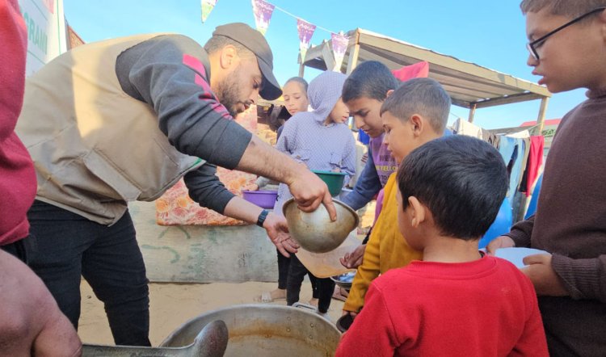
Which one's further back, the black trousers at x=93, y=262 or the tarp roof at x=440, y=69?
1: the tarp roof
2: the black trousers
1
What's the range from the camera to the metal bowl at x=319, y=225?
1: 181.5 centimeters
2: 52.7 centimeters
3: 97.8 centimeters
3
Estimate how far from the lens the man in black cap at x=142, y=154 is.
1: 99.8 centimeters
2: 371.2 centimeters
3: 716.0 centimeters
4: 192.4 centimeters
1
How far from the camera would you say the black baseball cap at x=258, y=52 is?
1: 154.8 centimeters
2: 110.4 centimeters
2
